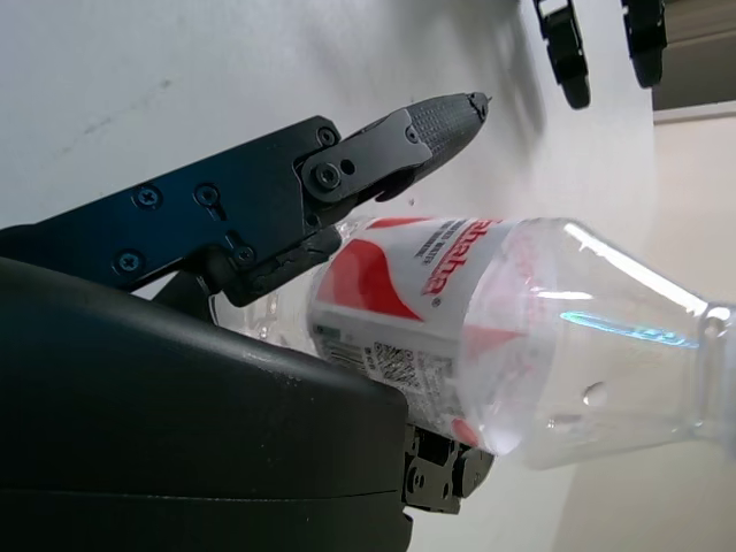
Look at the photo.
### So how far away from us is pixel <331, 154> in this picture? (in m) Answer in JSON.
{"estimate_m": 0.088}

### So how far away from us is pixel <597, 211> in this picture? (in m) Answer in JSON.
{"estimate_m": 0.563}

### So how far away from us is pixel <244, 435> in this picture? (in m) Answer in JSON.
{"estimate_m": 0.061}

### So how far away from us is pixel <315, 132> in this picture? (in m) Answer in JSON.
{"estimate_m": 0.087}

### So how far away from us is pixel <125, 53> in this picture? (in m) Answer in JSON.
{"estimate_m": 0.143}

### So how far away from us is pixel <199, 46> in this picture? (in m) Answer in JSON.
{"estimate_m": 0.161}

